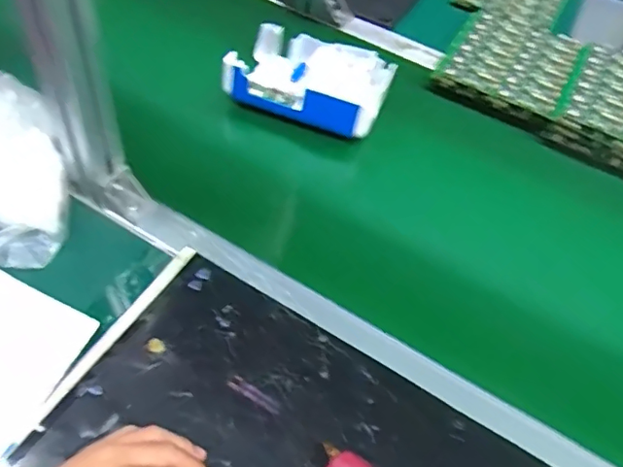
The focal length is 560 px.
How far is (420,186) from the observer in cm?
86.0

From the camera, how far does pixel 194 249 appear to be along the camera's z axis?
1.828ft

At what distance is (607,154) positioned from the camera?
693mm

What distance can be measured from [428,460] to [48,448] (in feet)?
1.004

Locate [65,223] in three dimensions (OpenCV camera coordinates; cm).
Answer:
(-24.5, -1.0, 54.5)

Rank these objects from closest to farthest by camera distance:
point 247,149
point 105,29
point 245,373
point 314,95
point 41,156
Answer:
point 245,373 < point 41,156 < point 314,95 < point 247,149 < point 105,29

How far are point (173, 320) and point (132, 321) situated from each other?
37 millimetres

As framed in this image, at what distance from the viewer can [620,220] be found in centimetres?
91.2

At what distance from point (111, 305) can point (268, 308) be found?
153 millimetres

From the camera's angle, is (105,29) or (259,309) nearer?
(259,309)

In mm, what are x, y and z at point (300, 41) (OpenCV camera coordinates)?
(-15, -252, 738)

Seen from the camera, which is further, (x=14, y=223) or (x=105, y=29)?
(x=105, y=29)

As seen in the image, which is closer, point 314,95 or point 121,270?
point 121,270

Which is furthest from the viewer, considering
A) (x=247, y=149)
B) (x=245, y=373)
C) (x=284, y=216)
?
(x=284, y=216)

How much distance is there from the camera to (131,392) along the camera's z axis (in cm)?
46.6

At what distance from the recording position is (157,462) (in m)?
0.385

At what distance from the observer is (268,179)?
0.842 metres

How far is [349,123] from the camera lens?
25.53 inches

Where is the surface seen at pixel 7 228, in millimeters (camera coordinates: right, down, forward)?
(-290, -5, 519)

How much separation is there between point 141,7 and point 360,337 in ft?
2.719

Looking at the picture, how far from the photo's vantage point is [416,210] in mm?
880

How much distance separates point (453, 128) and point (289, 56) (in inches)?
9.85

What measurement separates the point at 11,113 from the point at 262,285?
0.307 metres
